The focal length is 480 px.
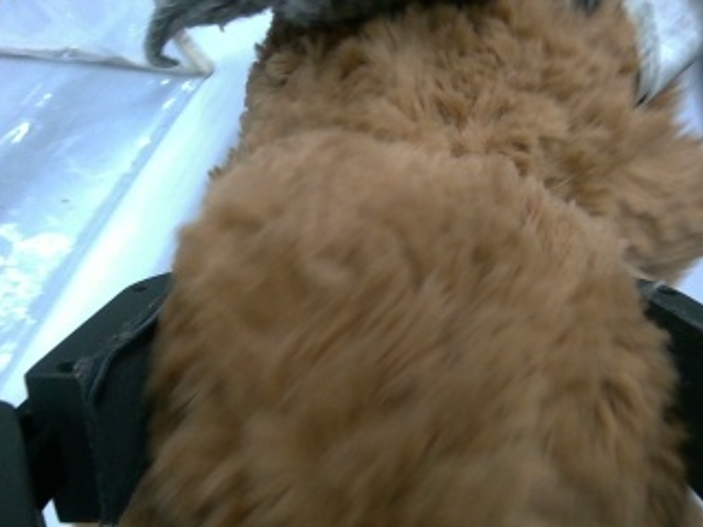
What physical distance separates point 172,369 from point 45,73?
333mm

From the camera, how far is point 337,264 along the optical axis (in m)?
0.068

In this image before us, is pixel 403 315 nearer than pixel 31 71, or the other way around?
pixel 403 315

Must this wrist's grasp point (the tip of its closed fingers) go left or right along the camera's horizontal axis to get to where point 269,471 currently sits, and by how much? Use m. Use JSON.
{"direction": "left", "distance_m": 0.020}

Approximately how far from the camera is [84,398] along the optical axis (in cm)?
6.1

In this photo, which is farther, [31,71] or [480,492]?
[31,71]

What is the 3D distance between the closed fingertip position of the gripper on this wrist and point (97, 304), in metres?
0.166

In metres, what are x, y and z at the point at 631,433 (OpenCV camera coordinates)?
(0.039, 0.024, 0.066)

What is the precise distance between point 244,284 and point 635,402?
0.193 feet

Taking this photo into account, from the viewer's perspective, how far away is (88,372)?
6.1 centimetres

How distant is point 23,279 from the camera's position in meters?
0.230

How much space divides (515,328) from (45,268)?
0.240 meters

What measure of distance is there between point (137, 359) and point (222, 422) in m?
0.017

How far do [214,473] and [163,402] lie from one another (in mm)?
14

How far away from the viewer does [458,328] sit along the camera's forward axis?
6.5 cm

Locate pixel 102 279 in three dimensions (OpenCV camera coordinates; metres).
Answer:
(-0.119, 0.008, 0.227)

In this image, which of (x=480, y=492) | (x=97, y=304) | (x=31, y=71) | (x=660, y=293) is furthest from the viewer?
(x=31, y=71)

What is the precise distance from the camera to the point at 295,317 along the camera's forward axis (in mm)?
66

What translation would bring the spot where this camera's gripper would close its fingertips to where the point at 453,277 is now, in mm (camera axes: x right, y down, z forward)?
(5, -6, -45)

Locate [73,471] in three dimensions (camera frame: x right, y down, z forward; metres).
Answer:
(-0.037, 0.028, 0.063)

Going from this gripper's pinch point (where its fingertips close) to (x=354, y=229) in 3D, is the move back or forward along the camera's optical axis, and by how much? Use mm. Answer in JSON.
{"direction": "back", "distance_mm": 43}

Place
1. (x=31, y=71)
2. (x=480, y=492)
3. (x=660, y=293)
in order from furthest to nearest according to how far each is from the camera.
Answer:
1. (x=31, y=71)
2. (x=660, y=293)
3. (x=480, y=492)

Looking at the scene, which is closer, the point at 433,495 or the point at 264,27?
the point at 433,495

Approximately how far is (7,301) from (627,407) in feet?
0.837

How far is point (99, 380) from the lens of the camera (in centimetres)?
6.3

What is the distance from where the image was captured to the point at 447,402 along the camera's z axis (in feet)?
0.198

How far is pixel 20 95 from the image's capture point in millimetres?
304
